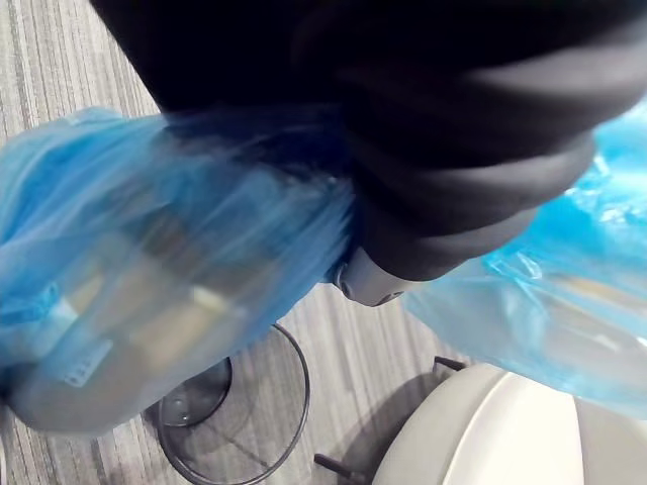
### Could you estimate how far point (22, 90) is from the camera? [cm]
I'd estimate 48.5 cm.

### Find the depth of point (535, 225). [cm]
The camera is 9.7 cm from point (535, 225).

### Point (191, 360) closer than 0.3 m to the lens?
Yes.

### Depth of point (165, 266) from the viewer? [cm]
It's roughly 9.7 cm from the lens.

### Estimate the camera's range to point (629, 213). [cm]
Point (629, 213) sits about 8.9 cm away.

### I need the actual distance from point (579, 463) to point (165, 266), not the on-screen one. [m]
The distance is about 1.180 m.

